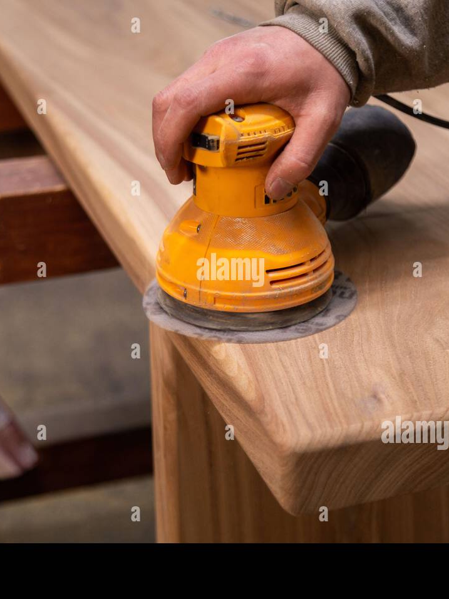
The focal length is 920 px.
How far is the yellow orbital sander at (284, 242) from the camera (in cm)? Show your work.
Edge pixels: (185, 155), (414, 155)
Real size ≈ 18.5 cm
Size in the image = 414 - 185 = 229 px
Distance = focal length * real size / size in the image = 920 * 18.5 / 229 = 74.3 cm
